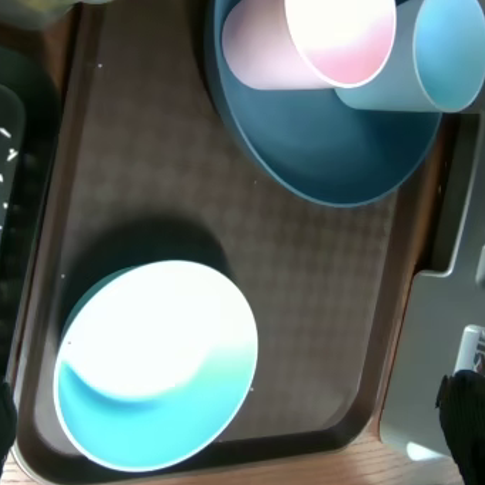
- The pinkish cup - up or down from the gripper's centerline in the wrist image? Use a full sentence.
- The gripper, to aim squarely at the pinkish cup, must move in the image up.
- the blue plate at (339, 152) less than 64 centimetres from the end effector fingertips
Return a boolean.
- True
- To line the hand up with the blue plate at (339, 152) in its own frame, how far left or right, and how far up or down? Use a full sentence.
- To line the gripper up with the blue plate at (339, 152) in its own frame, it should move 8.7 centimetres right and 2.6 centimetres down.
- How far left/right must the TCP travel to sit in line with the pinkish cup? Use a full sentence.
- The sideways correction needed to align the end effector with the pinkish cup is 5.0 centimetres right.
